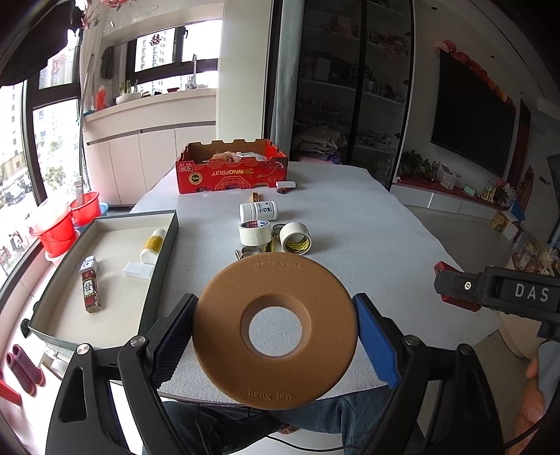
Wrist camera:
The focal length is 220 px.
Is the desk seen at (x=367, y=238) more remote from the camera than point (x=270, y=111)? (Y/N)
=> N
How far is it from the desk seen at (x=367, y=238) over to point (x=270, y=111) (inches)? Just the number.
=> 37.3
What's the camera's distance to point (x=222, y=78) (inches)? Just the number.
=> 34.2
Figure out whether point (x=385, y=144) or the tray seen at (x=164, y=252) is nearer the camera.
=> tray seen at (x=164, y=252)
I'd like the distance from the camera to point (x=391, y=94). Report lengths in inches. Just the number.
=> 47.3
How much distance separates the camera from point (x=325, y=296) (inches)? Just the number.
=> 4.0
